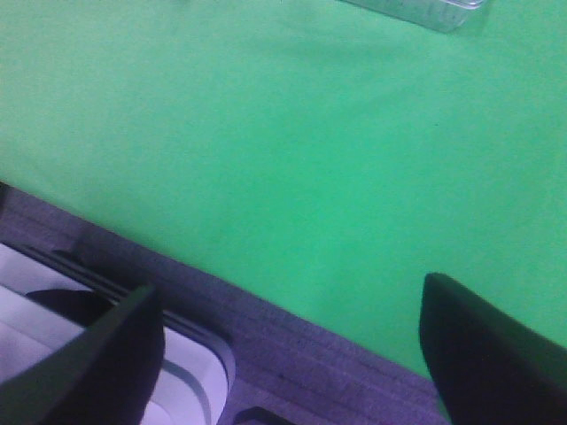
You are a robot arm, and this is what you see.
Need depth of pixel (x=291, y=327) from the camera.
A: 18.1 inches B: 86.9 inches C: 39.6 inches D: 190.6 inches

C

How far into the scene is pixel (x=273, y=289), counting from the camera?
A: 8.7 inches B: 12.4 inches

B

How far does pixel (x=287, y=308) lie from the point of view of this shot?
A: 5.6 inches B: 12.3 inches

B

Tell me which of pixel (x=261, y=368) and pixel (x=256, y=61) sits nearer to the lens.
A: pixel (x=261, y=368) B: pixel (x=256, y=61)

B

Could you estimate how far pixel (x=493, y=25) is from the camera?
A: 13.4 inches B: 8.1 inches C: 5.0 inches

A

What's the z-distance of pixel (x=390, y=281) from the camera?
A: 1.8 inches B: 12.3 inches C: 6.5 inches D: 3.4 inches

B

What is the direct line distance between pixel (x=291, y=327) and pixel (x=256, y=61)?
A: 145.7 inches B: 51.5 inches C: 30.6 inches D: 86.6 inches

C

